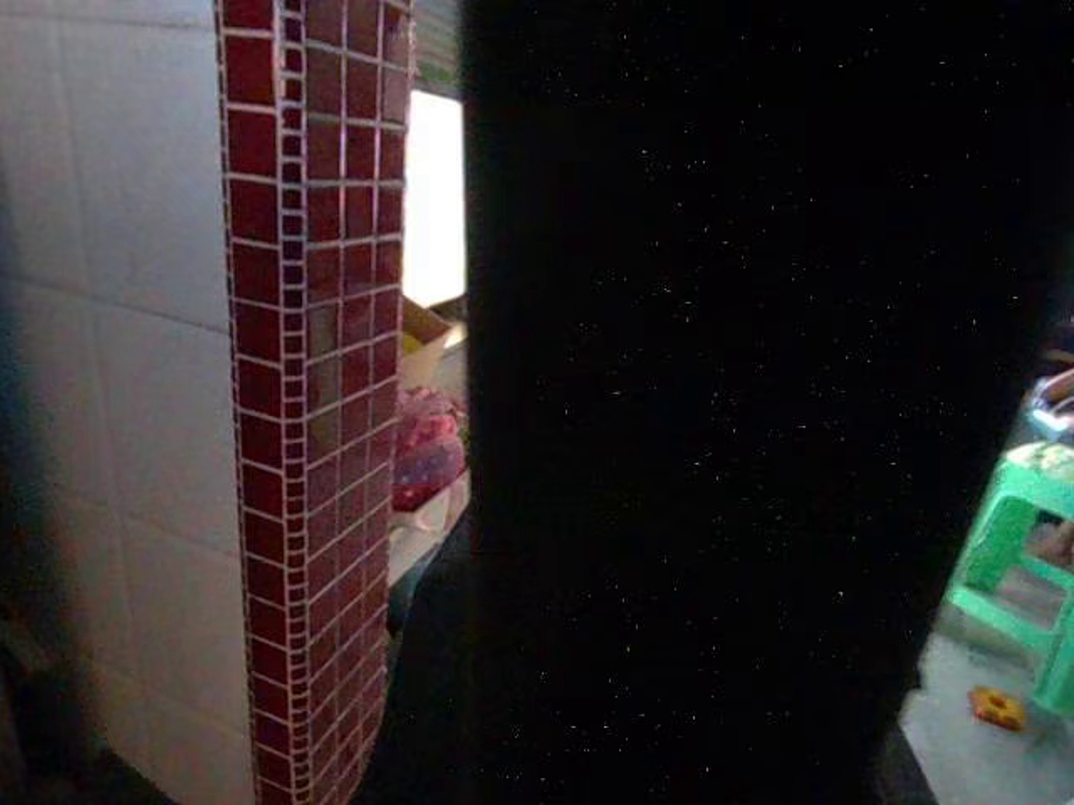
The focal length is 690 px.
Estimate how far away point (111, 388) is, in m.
0.666
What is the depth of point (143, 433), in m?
0.663
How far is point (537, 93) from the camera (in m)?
0.048
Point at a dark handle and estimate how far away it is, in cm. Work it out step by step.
Location: (740, 405)
Edges: (470, 368), (1004, 442)
Size in pixels = √((1004 − 470)² + (442 − 368)²) = 539 px
Real size ≈ 4.2 cm
Depth = focal length × real size / size in pixels = 690 × 4.2 / 539 = 5.4 cm
